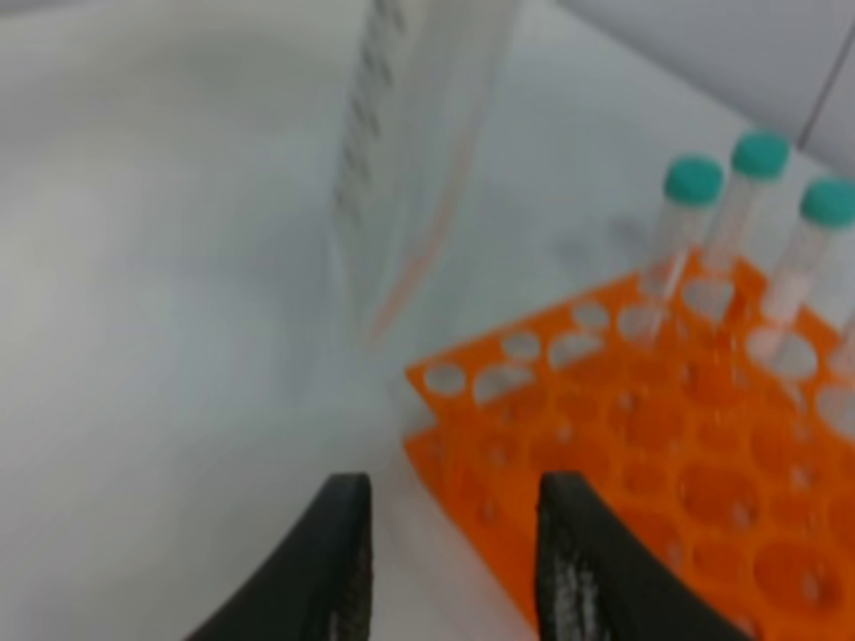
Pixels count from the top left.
Should the hand be moved left or right to match up with the test tube seen at (762, 152)?
A) left
B) right
Answer:
B
If the hand keeps moving straight where it points, how far until the fingertips are level with the test tube seen at (762, 152)?
A) 42.3 centimeters
B) 21.8 centimeters
Answer:
B
In the image, to point at the test tube seen at (762, 152), up or down for the end effector?
A) up
B) down
Answer:
A
